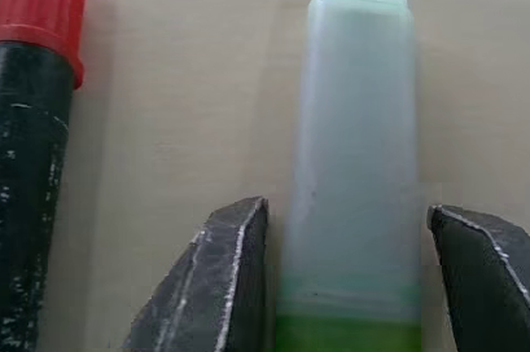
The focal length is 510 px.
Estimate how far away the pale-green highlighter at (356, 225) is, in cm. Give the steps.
Actual span ≈ 2.4 cm
Edge pixels: (288, 228), (420, 224)
Span in the image = √((420 − 288)² + (228 − 224)²) = 132 px
Distance = focal length × actual span ÷ span in the image = 510 × 2.4 ÷ 132 = 9.3 cm
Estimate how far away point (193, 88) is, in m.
0.12
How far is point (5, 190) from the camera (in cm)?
8.5
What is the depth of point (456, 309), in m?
0.09
